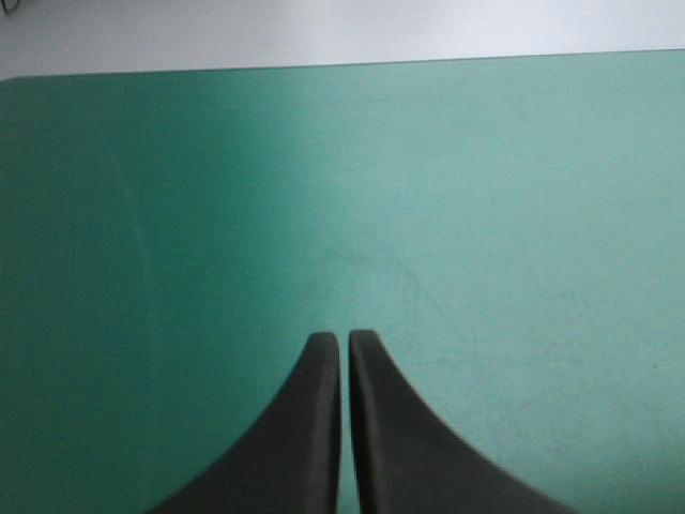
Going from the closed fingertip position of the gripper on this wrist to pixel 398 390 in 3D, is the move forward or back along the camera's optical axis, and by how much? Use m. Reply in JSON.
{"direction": "back", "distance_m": 0.031}

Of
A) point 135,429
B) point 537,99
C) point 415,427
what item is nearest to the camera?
point 415,427

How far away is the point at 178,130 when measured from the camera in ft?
1.68

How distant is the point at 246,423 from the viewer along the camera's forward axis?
1.259 feet

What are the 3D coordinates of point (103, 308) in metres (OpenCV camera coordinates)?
(-0.187, 0.062, 0.424)

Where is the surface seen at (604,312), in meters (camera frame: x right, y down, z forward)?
(0.211, 0.065, 0.424)

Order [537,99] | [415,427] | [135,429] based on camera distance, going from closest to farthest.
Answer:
[415,427] < [135,429] < [537,99]

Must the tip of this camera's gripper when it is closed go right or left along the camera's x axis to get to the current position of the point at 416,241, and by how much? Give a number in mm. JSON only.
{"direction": "right", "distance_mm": 66}

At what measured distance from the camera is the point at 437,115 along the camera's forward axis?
20.43 inches

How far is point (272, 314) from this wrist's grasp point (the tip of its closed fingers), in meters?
0.31

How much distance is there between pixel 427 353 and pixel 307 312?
0.10 meters

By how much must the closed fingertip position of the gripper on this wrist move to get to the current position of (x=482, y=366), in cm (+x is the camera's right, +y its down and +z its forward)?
(10.8, 7.2, 28.5)

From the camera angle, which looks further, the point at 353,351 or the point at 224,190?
the point at 224,190

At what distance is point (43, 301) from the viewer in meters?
0.43

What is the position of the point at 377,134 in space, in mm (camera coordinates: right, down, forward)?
(38, -93, 508)

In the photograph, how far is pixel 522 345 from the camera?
0.41 m

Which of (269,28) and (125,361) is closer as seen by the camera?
(125,361)

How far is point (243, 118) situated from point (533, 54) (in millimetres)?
308

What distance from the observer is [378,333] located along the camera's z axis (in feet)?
1.37

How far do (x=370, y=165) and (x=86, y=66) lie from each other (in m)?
0.31

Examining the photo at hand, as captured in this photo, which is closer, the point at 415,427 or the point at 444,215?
the point at 415,427

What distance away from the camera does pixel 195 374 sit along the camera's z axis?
1.311ft

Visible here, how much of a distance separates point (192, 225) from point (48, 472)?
208 mm

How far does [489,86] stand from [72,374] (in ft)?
1.49

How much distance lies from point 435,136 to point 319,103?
0.12 meters

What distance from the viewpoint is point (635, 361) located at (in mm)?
406

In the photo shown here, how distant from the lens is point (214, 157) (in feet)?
1.63
